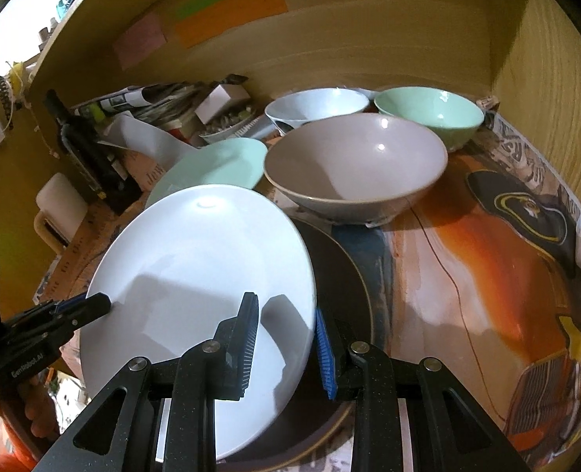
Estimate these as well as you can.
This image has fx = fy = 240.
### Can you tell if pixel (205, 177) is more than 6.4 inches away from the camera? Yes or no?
yes

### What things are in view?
There are several bowls and plates, a dark bottle, a cluttered pile of items, a patterned table covering and black gripper fingers.

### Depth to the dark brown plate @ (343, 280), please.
approximately 5.5 inches

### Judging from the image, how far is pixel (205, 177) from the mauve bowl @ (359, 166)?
approximately 8.2 inches

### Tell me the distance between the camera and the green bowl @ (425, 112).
approximately 11.0 inches

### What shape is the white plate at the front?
It is round, though it looks oval because it is tilted.

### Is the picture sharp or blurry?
The picture is mostly sharp, with the dishes clearly visible.

